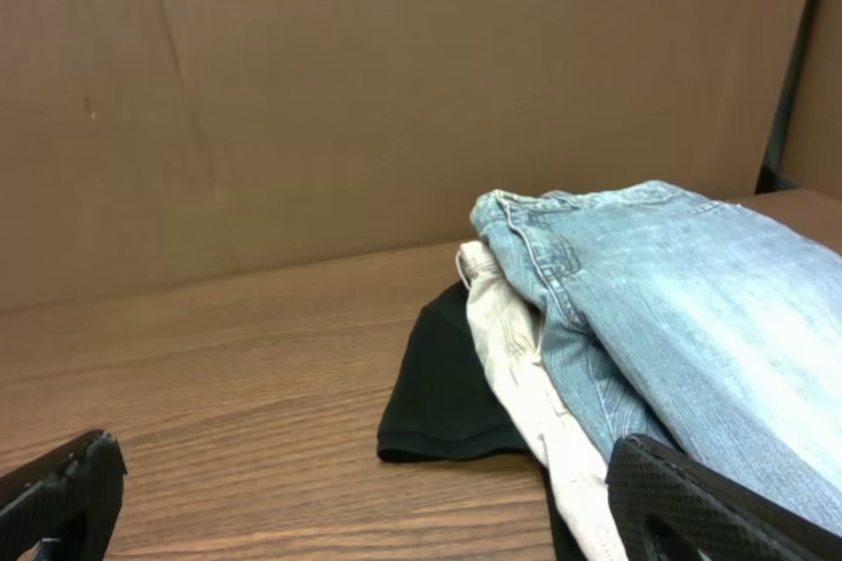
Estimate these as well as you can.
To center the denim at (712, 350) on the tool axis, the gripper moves 0.207 m to the right and 0.100 m down.
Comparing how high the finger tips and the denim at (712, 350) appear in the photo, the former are lower.
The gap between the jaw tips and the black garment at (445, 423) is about 0.270 m.
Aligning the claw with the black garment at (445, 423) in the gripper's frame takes 0.053 m to the right and 0.168 m down.
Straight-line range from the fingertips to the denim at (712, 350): 0.299 m.
